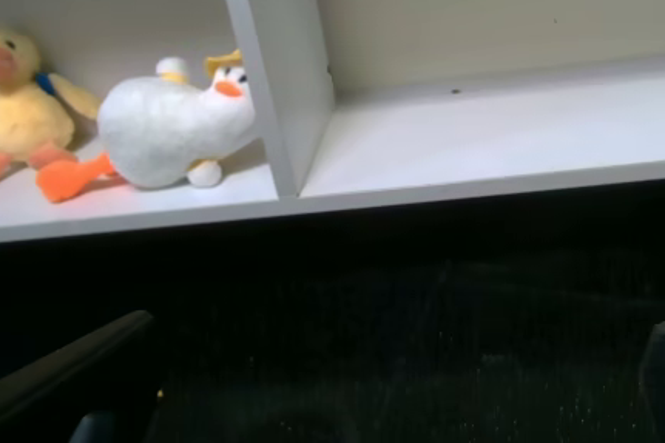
**Question:** As the camera sees it, on which side, left or right, is the yellow duck plush near (20, 116) free to be touched without a sideways swipe also catching the white duck plush near (175, 127)?
**Answer:** Left

**Question:** If a box is put right beside the yellow duck plush near (20, 116) on its right-hand side in the picture, is it horizontally closer to the white duck plush near (175, 127) than the yellow duck plush near (20, 116) is?
**Answer:** Yes

